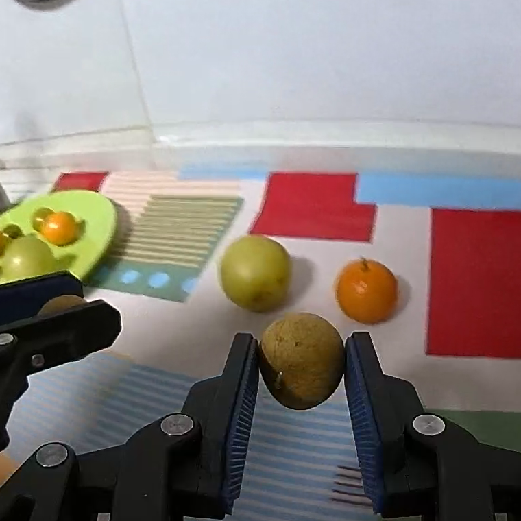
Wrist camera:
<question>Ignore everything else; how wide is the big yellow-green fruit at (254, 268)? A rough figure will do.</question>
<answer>0.05 m</answer>
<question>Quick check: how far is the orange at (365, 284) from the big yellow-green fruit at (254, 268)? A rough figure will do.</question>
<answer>0.07 m</answer>
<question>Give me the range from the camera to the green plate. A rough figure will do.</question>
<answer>0.40 m</answer>
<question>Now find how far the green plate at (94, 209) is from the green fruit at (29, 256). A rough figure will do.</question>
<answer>0.11 m</answer>
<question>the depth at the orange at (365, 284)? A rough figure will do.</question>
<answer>0.25 m</answer>
